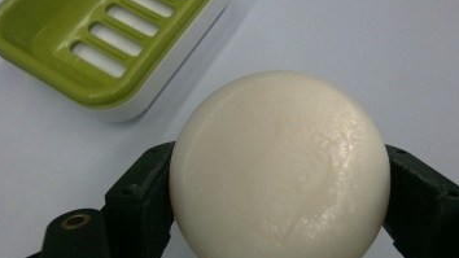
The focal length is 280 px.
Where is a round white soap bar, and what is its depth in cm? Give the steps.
Position in the image: (280, 183)
Edge pixels: (170, 182), (388, 182)
Size in the image = 388 − 170 = 218 px
True size ≈ 6.0 cm
Depth = focal length × true size / size in the image = 280 × 6.0 / 218 = 7.7 cm
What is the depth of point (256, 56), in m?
0.191
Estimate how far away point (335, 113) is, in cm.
7.8
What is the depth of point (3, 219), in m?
0.154
